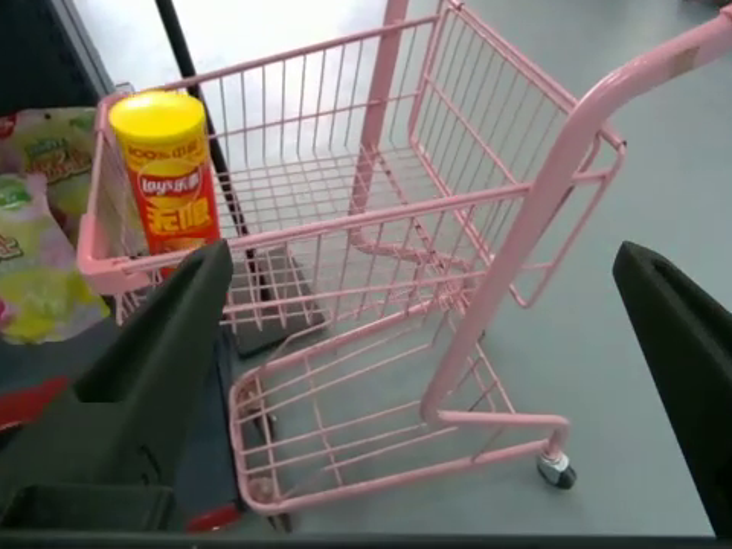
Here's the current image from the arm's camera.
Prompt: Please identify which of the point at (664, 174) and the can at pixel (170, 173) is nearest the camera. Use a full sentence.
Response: Weighing the point at (664, 174) against the can at pixel (170, 173) for camera distance, the nearer is the can at pixel (170, 173).

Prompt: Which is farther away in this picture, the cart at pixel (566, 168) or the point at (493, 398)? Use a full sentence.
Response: Given the cart at pixel (566, 168) and the point at (493, 398), the farther one from the lens is the point at (493, 398).

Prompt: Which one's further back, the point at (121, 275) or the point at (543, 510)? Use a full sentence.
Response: Looking at the point at (121, 275) and the point at (543, 510), the one further back is the point at (543, 510).

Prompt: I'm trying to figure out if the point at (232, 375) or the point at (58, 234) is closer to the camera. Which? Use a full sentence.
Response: For the point at (232, 375) versus the point at (58, 234), closer to the camera is the point at (58, 234).

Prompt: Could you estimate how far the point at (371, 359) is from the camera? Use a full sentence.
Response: The photo places the point at (371, 359) at a depth of 118.3 centimeters.

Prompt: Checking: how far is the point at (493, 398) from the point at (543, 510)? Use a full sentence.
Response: The straight-line distance between the point at (493, 398) and the point at (543, 510) is 24.7 centimeters.

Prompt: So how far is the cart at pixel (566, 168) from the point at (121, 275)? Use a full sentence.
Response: The estimated distance from the point at (121, 275) to the cart at pixel (566, 168) is 37.2 centimeters.

